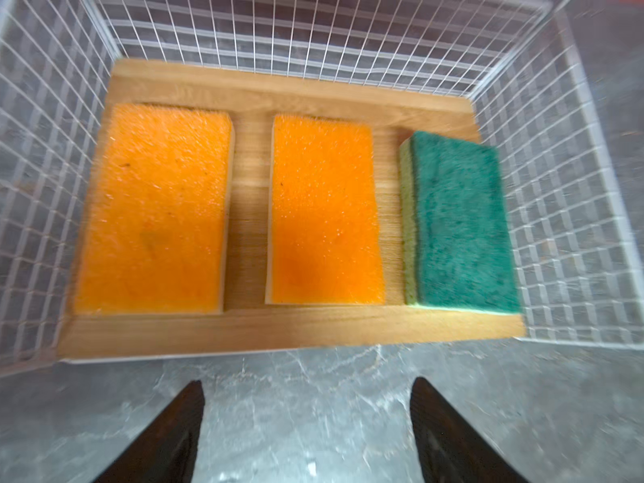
(1) Give the pixel coordinates of the green sponge. If it isn't there, say "none".
Solution: <463, 226>
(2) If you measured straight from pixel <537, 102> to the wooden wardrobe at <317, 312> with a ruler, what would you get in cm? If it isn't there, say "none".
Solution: none
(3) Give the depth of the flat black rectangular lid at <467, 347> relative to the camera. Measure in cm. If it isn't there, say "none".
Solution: none
(4) Guess how far pixel <60, 91> is from the lens. Measure in cm.
Solution: 14.0
(5) How far is pixel <467, 337> from where the picture was taken in cm?
Solution: 19.2
(6) Where along the depth axis is the orange sponge at <157, 213>, counting from the camera in cm? If it isn't there, say "none".
Solution: 14.6
